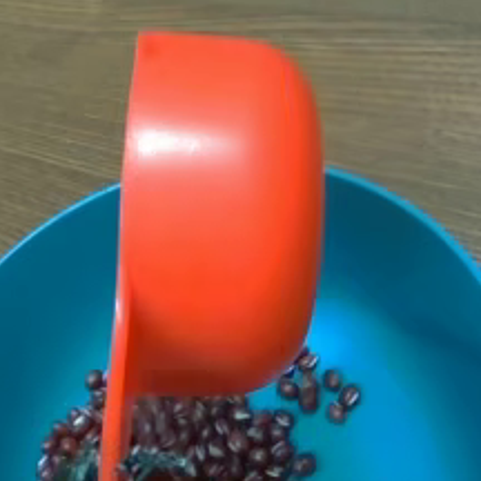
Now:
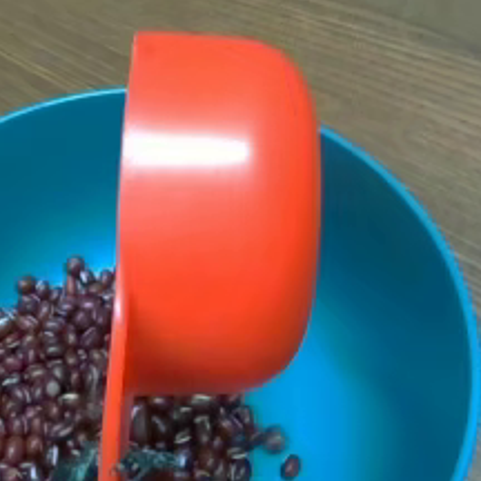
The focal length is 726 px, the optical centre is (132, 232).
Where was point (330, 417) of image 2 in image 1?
[413, 445]
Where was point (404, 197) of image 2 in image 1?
[418, 218]
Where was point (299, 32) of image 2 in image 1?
[310, 60]
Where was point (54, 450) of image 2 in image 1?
out of view
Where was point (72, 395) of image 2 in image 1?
hidden
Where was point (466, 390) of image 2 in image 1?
out of view
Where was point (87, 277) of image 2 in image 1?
hidden
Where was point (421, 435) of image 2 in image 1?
out of view
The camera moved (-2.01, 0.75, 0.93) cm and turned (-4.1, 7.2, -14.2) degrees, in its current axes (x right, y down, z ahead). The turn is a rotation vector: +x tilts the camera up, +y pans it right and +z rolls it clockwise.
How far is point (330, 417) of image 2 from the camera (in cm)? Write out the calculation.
Same point in image 1: (413, 445)
Lens distortion: small
Corrected for the turn = (413, 445) rotated by (4.1, -7.2, 14.2) degrees = (258, 432)
Parallax in x = 258 − 330 = -72 px
Pixels from centre = 258 − 132 = 126 px
Depth = (focal length × move right − pixels from centre × move ahead) ÷ parallax = (726 × (-2.01) − 126 × 0.93) ÷ (-72) = (-1459.26 − 117.18) ÷ (-72) = -1576.44 ÷ (-72) = 21.9 cm
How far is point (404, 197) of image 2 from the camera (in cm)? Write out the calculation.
Same point in image 1: (418, 218)
Lens distortion: small
Corrected for the turn = (418, 218) rotated by (4.1, -7.2, 14.2) degrees = (319, 225)
Parallax in x = 319 − 404 = -85 px
Pixels from centre = 319 − 132 = 187 px
Depth = (focal length × move right − pixels from centre × move ahead) ÷ parallax = (726 × (-2.01) − 187 × 0.93) ÷ (-85) = (-1459.26 − 173.91) ÷ (-85) = -1633.17 ÷ (-85) = 19.2 cm
